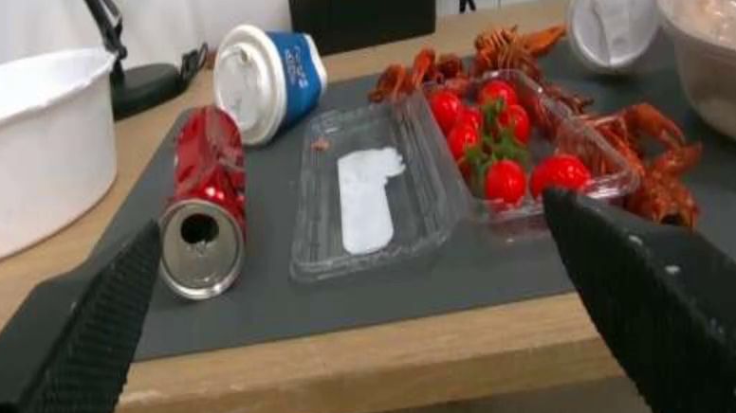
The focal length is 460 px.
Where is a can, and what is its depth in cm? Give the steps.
Location: (204, 219)
Endpoints: (202, 107), (202, 299)
Span in the image = 299 - 107 = 192 px
Physical span ≈ 13.4 cm
Distance from the camera = focal length × physical span / span in the image = 460 × 13.4 / 192 = 32.1 cm
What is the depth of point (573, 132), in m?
0.32
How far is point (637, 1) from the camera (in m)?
0.42
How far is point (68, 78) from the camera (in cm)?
51.9
